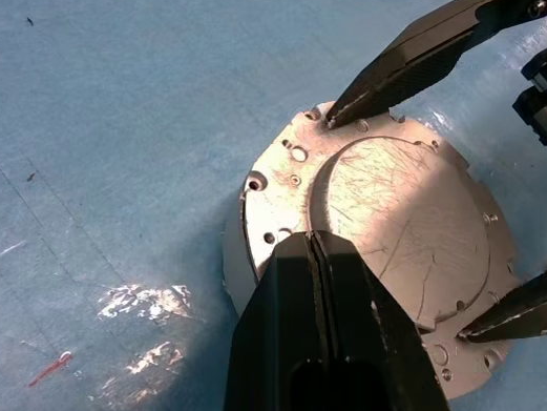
closer: the motor housing at (240, 255) or the surface at (357, 291): The surface at (357, 291).
depth at the surface at (434, 294): 4.3 inches.
the surface at (485, 163) depth (from camera): 9.3 inches.
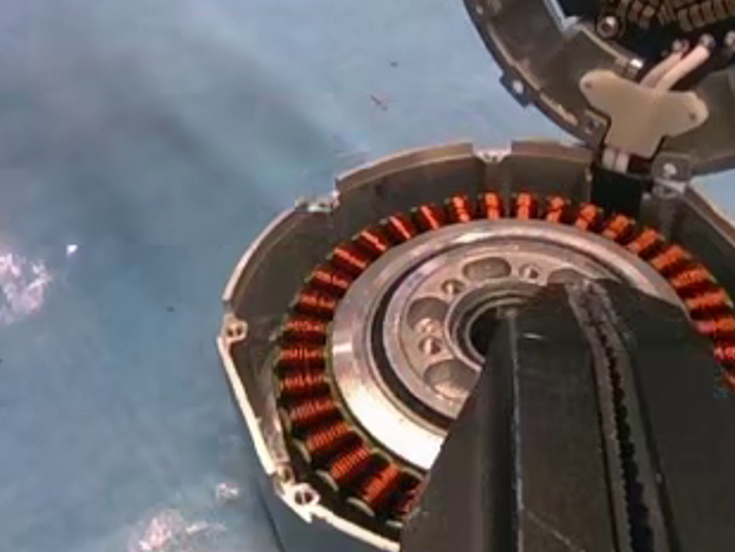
closer: the surface at (250, 212) or the housing at (348, 353): The housing at (348, 353).
depth at the surface at (127, 55): 12.0 inches.
the surface at (105, 320) depth (from camera): 8.5 inches.
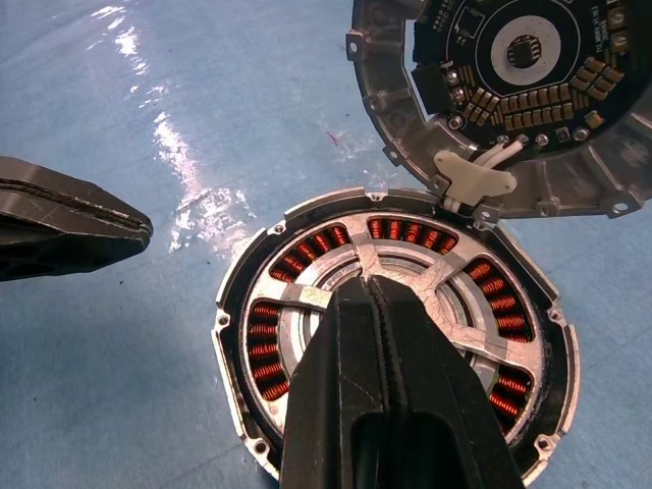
closer: the surface at (119, 202) or the surface at (105, 125): The surface at (119, 202).
depth at the surface at (615, 390): 5.4 inches.
the spoked rotor at (307, 300) depth (from camera): 4.7 inches.
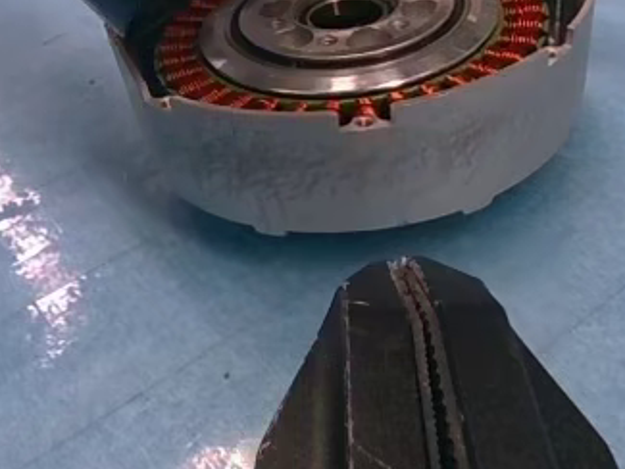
depth at the round silver-grey motor housing at (364, 106): 5.5 inches.
the surface at (541, 223) depth (from camera): 6.3 inches.
